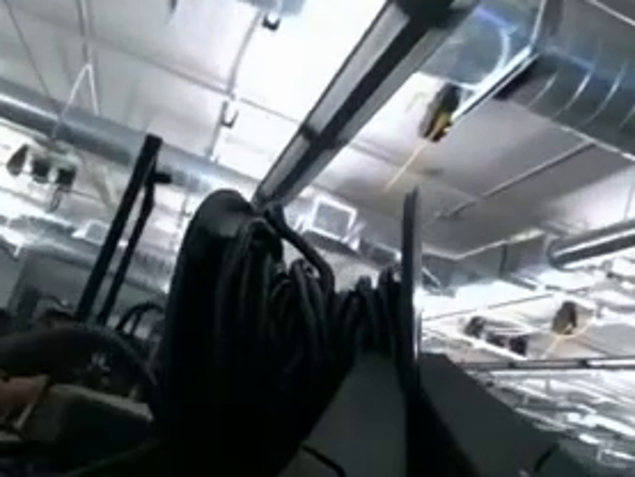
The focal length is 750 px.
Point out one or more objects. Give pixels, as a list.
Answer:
- bunched coil [264,322]

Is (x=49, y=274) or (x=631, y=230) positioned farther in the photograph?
(x=49, y=274)

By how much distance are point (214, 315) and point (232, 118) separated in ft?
15.193

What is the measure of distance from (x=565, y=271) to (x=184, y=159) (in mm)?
2670

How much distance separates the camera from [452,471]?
0.073 meters

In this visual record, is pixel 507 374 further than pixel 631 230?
Yes

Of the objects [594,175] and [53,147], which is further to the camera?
[53,147]

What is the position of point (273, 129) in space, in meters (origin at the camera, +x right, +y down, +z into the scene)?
(-0.269, -0.677, 4.664)

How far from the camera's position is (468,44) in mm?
2772

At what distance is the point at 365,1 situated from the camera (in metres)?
2.808

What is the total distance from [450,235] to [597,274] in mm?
1044

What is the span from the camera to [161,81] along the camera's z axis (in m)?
4.565

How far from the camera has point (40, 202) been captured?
212.14 inches

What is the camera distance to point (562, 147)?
157.85 inches

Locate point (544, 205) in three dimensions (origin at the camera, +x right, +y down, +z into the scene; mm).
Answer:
(1434, -208, 4672)

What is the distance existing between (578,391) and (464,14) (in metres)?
3.812

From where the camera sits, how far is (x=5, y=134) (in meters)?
5.419

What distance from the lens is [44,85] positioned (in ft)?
16.746
